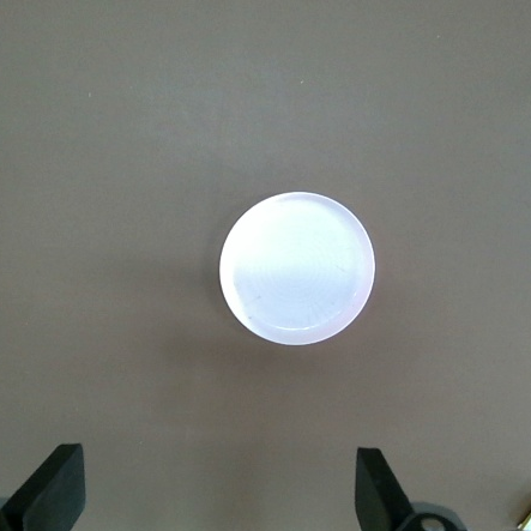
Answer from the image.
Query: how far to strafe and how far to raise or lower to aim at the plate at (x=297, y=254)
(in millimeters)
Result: 67 right; 55 up
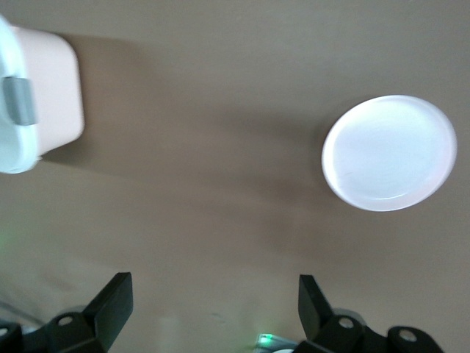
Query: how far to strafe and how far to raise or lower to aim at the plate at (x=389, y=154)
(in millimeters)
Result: 254 right; 63 up
